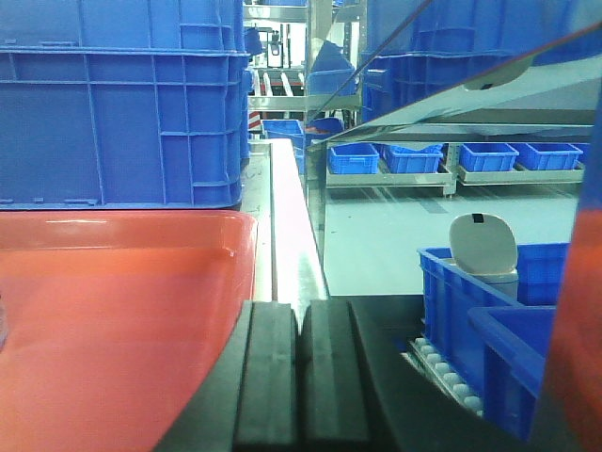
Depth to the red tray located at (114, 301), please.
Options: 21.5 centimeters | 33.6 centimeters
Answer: 33.6 centimeters
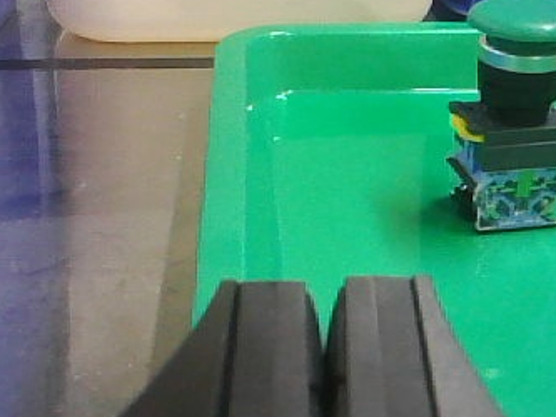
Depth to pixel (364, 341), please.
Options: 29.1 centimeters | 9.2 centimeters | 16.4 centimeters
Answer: 9.2 centimeters
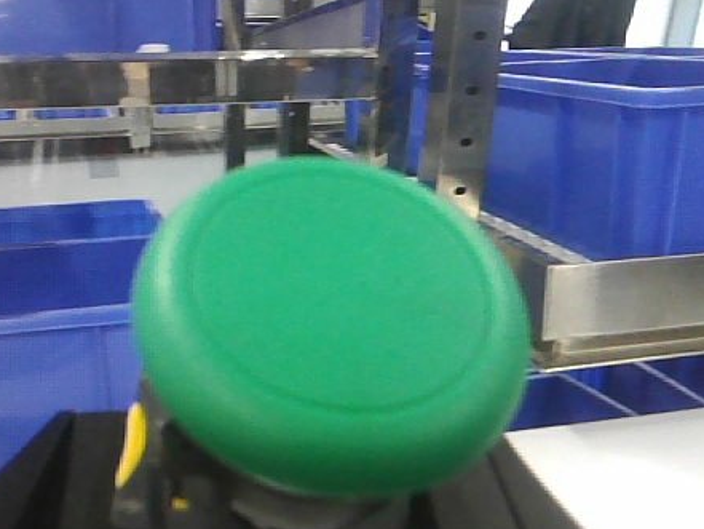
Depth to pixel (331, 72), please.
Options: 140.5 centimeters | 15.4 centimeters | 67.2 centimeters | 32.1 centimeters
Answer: 67.2 centimeters
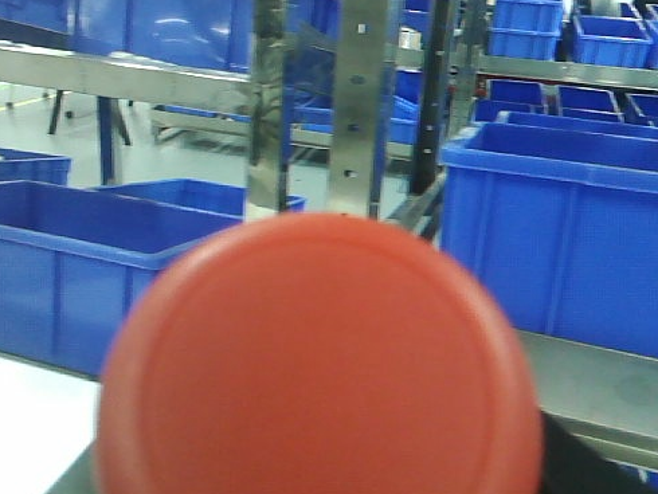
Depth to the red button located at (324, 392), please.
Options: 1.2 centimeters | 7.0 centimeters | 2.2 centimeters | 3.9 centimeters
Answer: 7.0 centimeters
